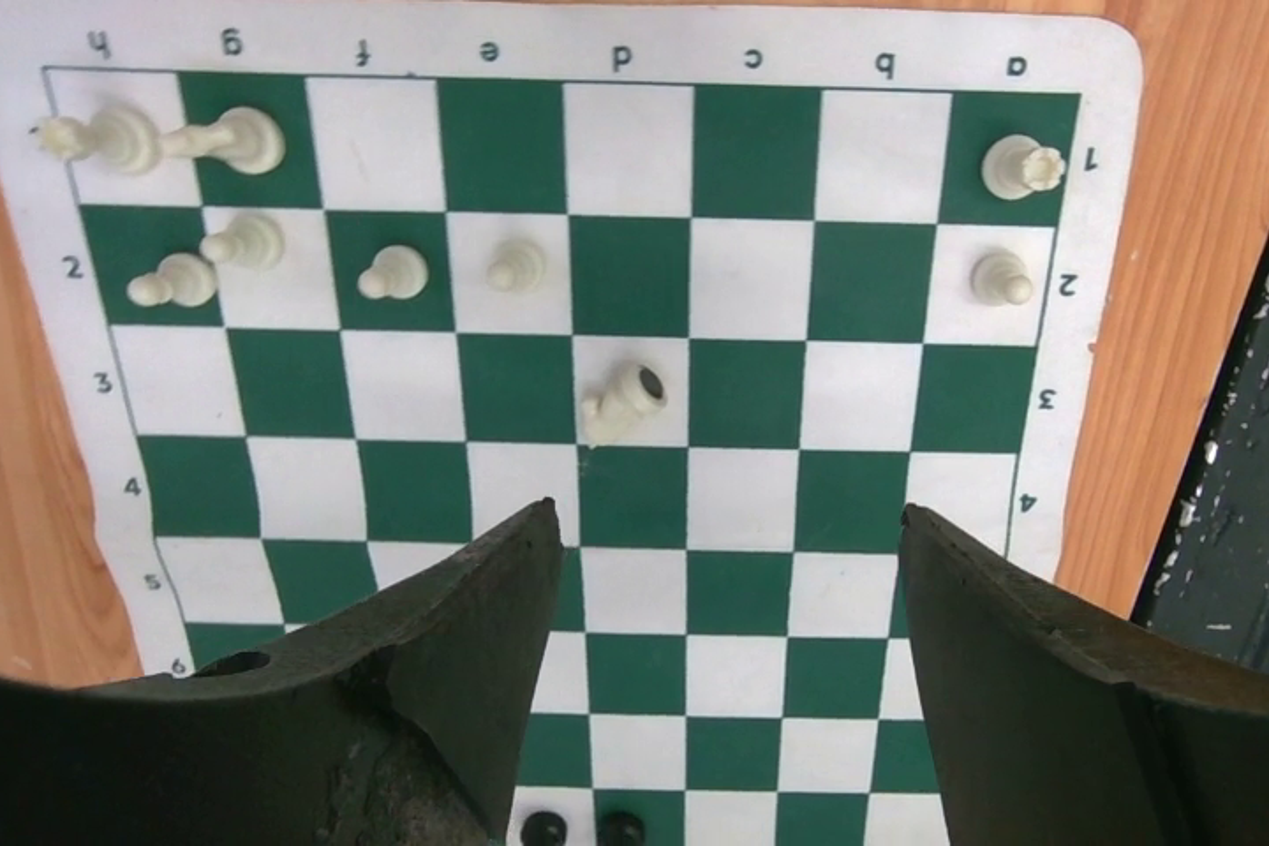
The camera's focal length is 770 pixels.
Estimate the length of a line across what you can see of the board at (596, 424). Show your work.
Physical span: about 33.4 cm
Endpoints: (75, 418), (1078, 430)
Apparent span = sqrt((1078 - 75)^2 + (430 - 418)^2) = 1003 px
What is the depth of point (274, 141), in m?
0.218
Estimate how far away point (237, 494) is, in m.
0.260
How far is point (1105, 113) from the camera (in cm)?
22.0
